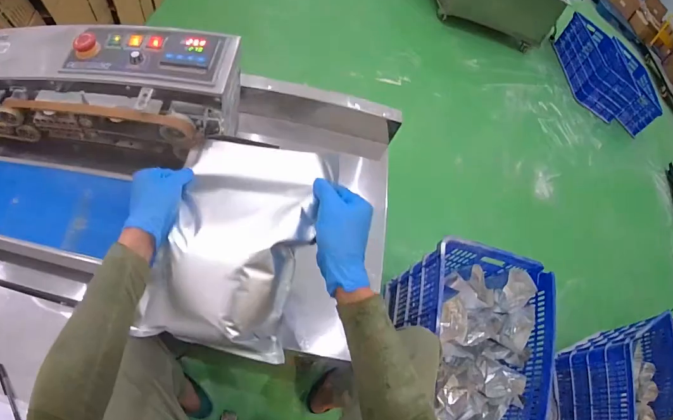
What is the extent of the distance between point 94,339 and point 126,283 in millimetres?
74

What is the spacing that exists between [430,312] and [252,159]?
2.024 feet

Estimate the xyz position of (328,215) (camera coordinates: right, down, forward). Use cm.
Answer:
(-1.0, 0.6, 46.3)

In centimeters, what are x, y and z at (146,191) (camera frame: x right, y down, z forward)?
(-22.9, -2.7, 43.5)

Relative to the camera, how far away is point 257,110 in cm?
89.5

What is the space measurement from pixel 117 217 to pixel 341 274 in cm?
33.0

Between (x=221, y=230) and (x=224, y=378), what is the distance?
674 millimetres

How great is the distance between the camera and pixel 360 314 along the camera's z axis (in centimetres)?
42.8

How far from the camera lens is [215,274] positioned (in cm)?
42.9

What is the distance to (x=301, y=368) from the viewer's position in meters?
1.028

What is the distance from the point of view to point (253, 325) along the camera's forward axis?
0.458 m

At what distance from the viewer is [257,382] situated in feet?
3.169

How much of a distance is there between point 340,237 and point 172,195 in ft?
0.692

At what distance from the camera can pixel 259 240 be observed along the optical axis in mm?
444

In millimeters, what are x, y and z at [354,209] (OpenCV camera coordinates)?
(22, -1, 482)

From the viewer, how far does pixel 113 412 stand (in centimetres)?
43.2

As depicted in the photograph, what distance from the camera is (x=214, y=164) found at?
1.706ft
